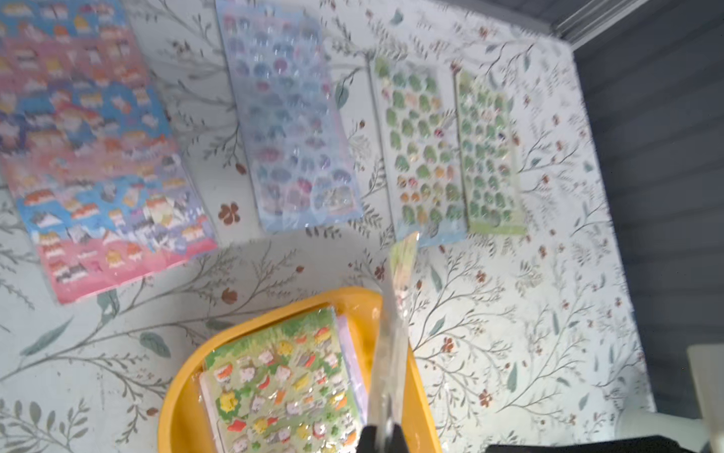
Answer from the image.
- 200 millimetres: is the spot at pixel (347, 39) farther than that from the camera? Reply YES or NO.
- YES
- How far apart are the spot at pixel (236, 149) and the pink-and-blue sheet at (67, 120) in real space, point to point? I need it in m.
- around 0.103 metres
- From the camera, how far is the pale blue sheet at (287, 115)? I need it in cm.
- around 31.2 centimetres
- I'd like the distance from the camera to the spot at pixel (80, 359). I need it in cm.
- around 21.3 centimetres
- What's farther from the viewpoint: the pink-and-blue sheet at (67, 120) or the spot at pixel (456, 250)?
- the spot at pixel (456, 250)
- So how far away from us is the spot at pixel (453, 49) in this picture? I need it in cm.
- around 44.1 centimetres
